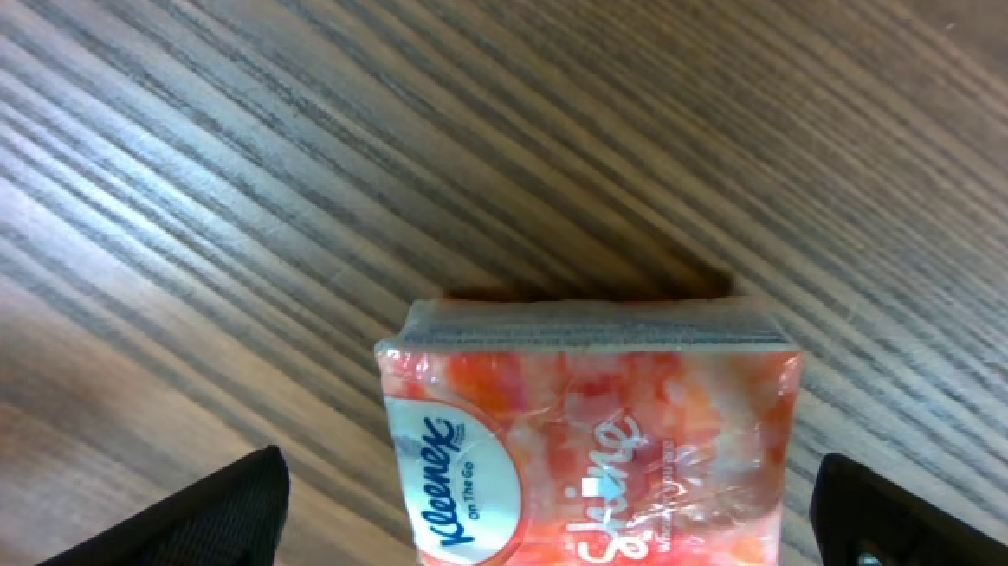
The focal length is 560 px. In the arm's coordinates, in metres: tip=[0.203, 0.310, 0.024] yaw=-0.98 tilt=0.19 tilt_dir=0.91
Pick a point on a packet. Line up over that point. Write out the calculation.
Packet: at (591, 414)
Where the gripper would land: (550, 456)
Error right in the image ≈ 0.007 m
Error up in the image ≈ 0.009 m
Image right, in the arm's axes = (cos(yaw), sin(yaw)) = (cos(-0.98), sin(-0.98)) = (0.557, -0.830)
Image up, in the arm's axes = (-sin(yaw), cos(yaw)) = (0.830, 0.557)
Move = error right × image right + error up × image up = 0.007 × (0.557, -0.830) + 0.009 × (0.830, 0.557) = (0.011, -0.001) m
Target = tip + move = (0.203, 0.310) + (0.011, -0.001) = (0.214, 0.309) m
Distance to move = √(0.011² + (-0.001)²) = 0.011 m
Lined up already (within 0.02 m)? 0.011 < 0.02, so yes
